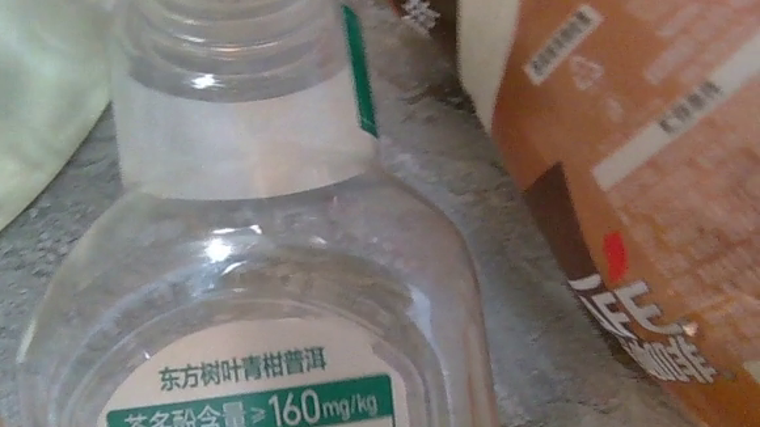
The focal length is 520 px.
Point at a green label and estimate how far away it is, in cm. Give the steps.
Position in the image: (354, 26)
Edges: (351, 10), (369, 133)
Span in the image = sqrt((369 - 351)**2 + (133 - 10)**2) = 124 px
True span ~ 2.7 cm
Depth = focal length * true span / span in the image = 520 * 2.7 / 124 = 11.3 cm
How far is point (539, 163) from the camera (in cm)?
7.4
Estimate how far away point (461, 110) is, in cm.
11.0
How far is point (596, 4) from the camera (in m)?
0.064
